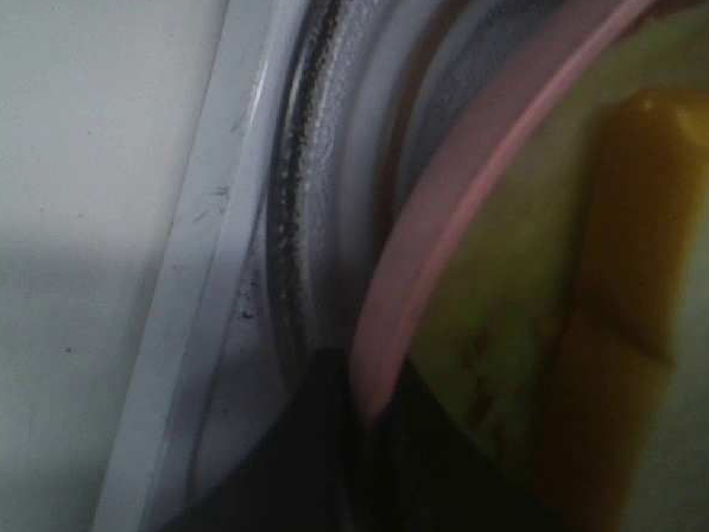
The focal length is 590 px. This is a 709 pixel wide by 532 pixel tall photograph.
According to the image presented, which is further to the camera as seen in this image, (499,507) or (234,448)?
(234,448)

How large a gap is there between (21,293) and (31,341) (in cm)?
1.3

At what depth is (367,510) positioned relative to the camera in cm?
10.5

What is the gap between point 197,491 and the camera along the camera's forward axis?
147 millimetres

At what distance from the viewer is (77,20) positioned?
153 mm

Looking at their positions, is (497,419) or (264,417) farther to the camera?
(264,417)

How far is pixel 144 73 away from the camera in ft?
0.54

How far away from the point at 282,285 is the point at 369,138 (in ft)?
0.14

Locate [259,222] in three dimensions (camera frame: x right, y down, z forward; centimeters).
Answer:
(-2.3, -1.0, 14.1)

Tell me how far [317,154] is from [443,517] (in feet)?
0.30

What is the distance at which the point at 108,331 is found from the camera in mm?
172

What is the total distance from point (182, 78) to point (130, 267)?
57 mm

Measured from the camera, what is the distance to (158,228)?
0.17 meters

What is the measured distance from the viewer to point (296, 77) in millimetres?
135

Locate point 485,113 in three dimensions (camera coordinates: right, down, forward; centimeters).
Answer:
(2.0, -2.4, 9.2)

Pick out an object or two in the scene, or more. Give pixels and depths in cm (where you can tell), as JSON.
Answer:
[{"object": "turntable", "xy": [306, 213], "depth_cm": 14.0}, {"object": "pink plate", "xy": [449, 236]}]

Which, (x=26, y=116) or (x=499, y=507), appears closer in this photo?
(x=499, y=507)

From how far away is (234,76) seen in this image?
0.14 m
